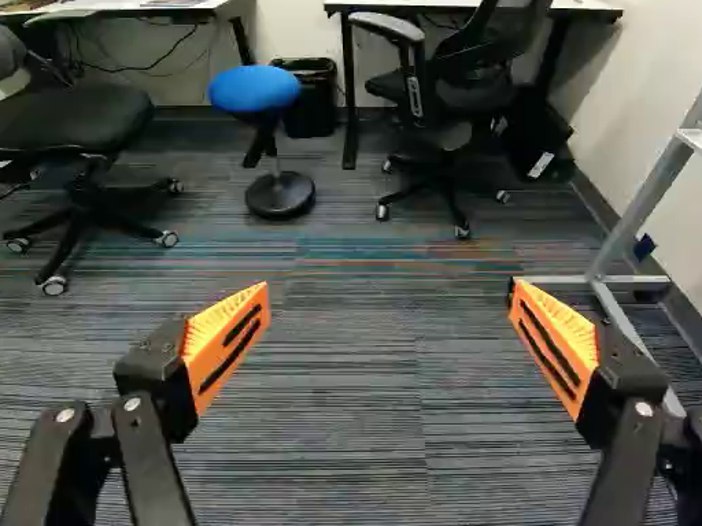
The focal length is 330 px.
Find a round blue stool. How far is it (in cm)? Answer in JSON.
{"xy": [255, 93], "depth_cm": 107.4}
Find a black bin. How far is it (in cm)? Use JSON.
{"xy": [310, 117], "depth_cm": 196.0}
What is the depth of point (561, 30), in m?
1.708
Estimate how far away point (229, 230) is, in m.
1.411
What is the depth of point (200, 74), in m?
1.995
